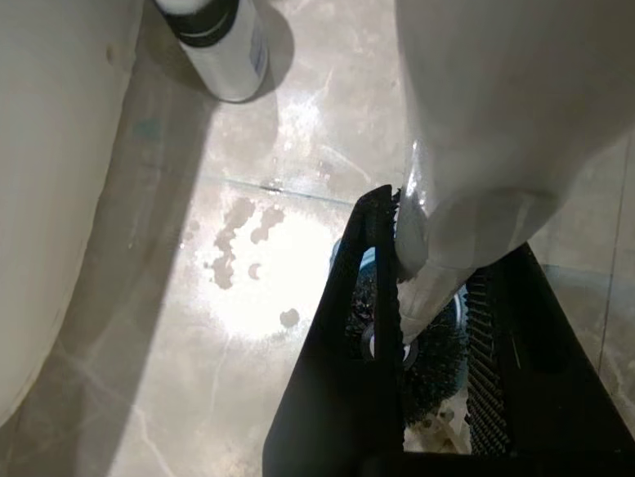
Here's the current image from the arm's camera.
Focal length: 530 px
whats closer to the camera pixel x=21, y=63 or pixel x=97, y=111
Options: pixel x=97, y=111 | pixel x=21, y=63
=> pixel x=21, y=63
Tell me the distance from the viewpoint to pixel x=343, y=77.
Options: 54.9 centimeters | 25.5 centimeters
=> 54.9 centimeters
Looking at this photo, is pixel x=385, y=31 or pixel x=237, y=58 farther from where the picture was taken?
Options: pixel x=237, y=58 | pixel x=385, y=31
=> pixel x=385, y=31
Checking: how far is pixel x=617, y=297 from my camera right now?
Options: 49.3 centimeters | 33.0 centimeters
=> 49.3 centimeters
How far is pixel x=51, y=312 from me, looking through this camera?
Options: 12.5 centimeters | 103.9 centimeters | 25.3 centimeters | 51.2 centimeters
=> 51.2 centimeters
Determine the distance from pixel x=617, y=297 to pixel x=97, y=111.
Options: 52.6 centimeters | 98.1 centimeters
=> 52.6 centimeters
